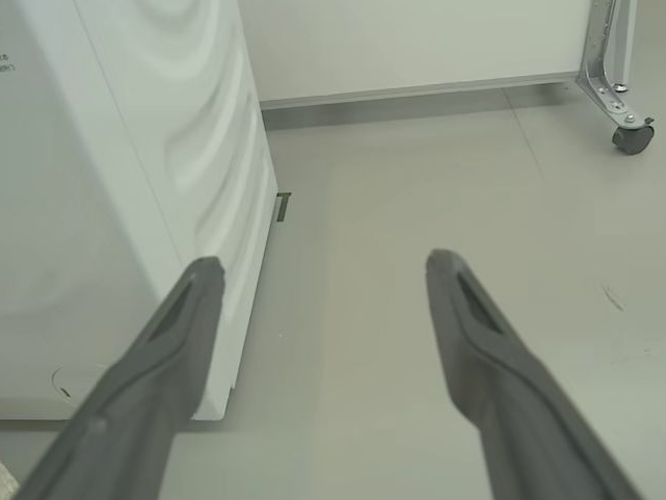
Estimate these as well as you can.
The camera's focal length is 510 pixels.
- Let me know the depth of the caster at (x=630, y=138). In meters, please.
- 0.848 m
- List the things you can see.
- Two grey gripper fingers, a white cabinet with a wavy side, a white panel, a metal stand leg with a black caster, a dark tape mark and a grey floor.
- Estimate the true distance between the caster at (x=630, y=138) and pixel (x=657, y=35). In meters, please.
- 0.557 m
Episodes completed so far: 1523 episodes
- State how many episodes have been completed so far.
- 1523 episodes have been completed so far.
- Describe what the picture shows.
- Two grey gripper fingers reach out over a plain grey floor, with a white appliance-like cabinet with wavy side panels on the left and a white panel on a wheeled metal stand at the back.
